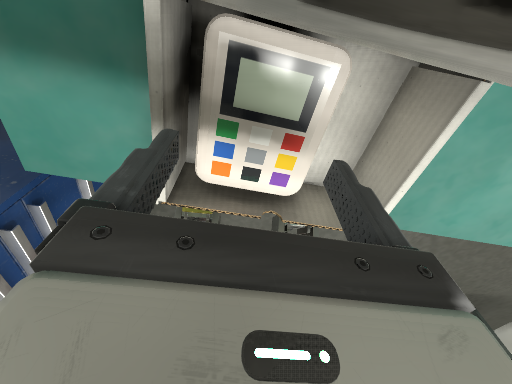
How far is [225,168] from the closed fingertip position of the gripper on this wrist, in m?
0.060

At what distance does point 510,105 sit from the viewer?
0.233 m

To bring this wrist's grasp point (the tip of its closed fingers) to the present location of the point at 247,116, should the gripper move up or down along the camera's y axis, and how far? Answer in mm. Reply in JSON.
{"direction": "up", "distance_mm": 36}

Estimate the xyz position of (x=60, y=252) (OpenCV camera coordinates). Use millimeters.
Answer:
(-44, 14, 50)

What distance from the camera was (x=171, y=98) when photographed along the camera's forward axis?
167mm

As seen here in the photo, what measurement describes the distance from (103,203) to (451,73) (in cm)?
24.1

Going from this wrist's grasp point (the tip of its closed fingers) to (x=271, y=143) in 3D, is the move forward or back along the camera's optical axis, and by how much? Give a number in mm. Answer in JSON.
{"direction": "forward", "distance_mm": 39}

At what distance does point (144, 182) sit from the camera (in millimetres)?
94

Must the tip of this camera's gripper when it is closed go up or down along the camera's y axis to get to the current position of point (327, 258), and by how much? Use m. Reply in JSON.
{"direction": "down", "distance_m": 0.042}

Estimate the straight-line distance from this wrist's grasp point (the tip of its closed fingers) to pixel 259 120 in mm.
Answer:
43

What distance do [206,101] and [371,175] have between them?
0.182 meters

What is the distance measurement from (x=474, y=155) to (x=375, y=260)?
30.8 cm

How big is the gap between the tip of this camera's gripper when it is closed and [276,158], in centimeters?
5.1

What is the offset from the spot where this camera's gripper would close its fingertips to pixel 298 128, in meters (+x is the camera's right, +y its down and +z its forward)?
(0.034, -0.029, 0.031)

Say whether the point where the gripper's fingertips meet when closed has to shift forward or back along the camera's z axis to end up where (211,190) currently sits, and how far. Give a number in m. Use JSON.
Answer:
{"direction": "forward", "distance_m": 0.083}

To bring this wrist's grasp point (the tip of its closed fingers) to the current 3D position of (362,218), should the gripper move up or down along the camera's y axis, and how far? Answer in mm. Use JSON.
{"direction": "down", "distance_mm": 35}

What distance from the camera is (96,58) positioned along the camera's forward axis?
0.202 metres

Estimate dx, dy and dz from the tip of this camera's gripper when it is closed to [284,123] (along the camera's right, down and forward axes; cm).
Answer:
(2.2, -3.2, 2.8)

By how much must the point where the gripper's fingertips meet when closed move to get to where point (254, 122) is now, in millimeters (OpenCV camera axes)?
(-2, -33, 27)

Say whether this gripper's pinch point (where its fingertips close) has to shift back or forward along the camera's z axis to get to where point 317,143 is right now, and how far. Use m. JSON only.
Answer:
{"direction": "forward", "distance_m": 0.039}
